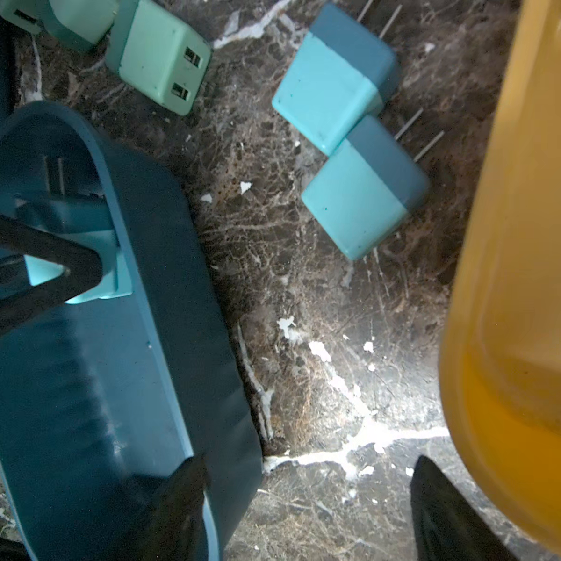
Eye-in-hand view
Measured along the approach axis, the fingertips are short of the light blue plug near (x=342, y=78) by 9.4 cm.
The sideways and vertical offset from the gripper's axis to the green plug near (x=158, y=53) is 8.0 cm left and 11.6 cm up.
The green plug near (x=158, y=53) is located 19.8 cm from the end effector's fingertips.
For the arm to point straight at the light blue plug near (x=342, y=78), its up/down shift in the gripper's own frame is 10.1 cm up.
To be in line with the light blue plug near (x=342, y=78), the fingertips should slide 1.5 cm right.
